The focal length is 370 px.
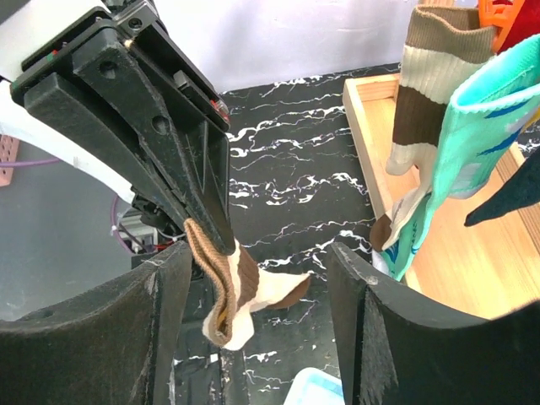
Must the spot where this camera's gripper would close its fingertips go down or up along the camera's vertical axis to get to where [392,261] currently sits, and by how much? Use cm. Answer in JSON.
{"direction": "down", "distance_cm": 5.9}

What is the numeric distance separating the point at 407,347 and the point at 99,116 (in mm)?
165

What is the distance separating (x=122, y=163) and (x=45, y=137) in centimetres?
33.0

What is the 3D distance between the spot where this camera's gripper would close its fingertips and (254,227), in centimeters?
44.5

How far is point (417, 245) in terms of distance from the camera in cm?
40.3

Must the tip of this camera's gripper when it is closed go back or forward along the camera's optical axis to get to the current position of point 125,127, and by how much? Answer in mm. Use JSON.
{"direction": "forward", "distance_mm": 37}

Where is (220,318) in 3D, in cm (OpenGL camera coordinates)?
(-2.4, -5.7, -17.8)

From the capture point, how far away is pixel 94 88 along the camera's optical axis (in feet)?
0.528

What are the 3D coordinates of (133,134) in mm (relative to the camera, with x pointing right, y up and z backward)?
(-70, 35, -189)

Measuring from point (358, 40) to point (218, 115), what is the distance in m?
0.583

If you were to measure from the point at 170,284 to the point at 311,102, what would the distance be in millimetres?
645

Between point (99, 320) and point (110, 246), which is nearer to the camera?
point (99, 320)

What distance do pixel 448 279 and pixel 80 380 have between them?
549 mm

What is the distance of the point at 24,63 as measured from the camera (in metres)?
0.167

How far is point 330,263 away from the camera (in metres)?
0.137

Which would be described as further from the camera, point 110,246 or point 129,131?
point 110,246

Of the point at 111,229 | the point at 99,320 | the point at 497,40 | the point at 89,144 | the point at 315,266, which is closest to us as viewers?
the point at 99,320

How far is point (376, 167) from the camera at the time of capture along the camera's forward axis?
1.876 feet

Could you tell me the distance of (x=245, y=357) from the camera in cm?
49.9

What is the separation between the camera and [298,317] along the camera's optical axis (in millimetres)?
518

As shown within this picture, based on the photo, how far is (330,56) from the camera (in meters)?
0.729

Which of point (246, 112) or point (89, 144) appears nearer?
point (89, 144)

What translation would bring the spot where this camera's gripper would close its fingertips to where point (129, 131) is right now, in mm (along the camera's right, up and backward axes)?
(-66, 56, -39)

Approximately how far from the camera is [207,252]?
0.190 m

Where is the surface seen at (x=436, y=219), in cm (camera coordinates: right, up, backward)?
(26.2, -2.7, -56.9)

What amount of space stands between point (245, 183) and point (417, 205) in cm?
32.1

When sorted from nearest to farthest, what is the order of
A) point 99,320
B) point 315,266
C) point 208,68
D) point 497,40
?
point 99,320, point 497,40, point 315,266, point 208,68
